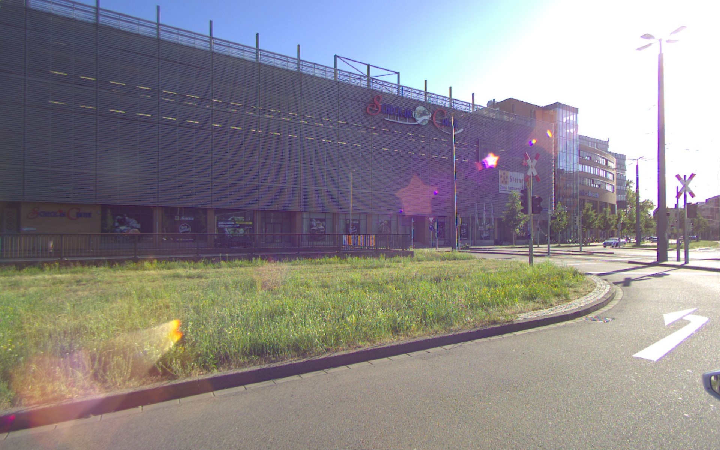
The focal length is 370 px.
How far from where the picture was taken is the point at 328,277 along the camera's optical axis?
11.5 meters

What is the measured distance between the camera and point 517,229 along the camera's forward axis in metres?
70.3

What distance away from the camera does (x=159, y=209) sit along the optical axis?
39869 mm

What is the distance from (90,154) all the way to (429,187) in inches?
1730

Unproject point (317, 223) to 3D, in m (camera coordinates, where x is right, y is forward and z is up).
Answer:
(-6.04, 49.30, 0.56)

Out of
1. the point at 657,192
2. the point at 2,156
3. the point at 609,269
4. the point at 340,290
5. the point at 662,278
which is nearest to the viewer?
the point at 340,290

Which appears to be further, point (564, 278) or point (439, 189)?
point (439, 189)

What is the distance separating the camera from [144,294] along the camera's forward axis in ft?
27.1

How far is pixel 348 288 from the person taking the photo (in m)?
8.55

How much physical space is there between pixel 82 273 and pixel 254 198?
107ft

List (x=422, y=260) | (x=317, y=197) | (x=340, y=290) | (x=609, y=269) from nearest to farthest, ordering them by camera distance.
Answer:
(x=340, y=290) < (x=609, y=269) < (x=422, y=260) < (x=317, y=197)

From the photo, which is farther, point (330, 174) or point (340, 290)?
point (330, 174)

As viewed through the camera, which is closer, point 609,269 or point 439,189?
point 609,269

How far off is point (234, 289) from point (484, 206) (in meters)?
61.8

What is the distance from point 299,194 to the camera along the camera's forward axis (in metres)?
47.5

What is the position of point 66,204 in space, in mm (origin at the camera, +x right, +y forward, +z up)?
(-28705, 35825, 2150)

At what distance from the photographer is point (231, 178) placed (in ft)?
142

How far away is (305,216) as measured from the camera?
48574mm

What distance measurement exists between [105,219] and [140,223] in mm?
3076

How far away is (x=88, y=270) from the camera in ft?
44.9

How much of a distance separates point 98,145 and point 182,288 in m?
36.6

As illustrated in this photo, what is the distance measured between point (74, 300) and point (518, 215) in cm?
5586

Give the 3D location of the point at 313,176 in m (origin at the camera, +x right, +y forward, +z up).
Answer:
(-6.40, 48.31, 6.38)
